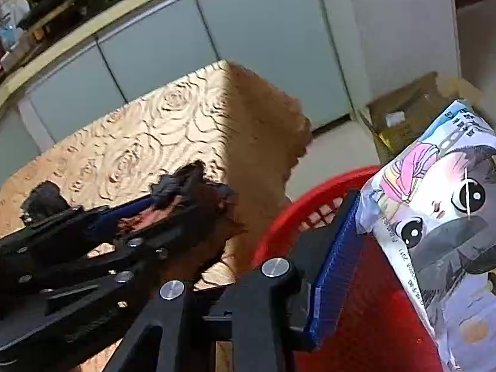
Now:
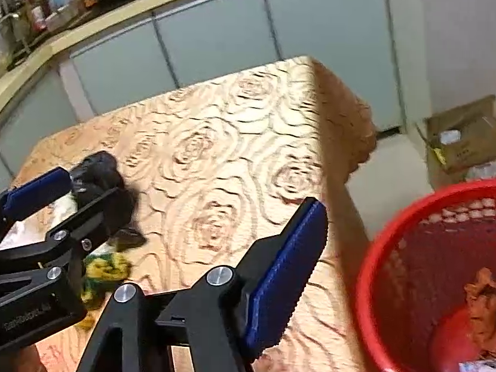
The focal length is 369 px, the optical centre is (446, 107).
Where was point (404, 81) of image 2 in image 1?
[346, 68]
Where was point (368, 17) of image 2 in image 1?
[302, 10]
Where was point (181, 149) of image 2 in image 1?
[115, 168]
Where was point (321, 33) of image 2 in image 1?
[258, 32]
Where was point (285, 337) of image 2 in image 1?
hidden
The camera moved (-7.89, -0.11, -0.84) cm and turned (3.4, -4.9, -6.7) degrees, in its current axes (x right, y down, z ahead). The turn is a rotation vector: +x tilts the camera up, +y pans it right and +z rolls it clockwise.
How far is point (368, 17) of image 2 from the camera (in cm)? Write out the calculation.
In image 1: (302, 10)
Lens distortion: too large to triangulate
Estimated depth ≈ 114.8 cm
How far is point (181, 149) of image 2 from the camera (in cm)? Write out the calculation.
In image 1: (115, 168)
Lens distortion: too large to triangulate
Estimated depth ≈ 36.1 cm
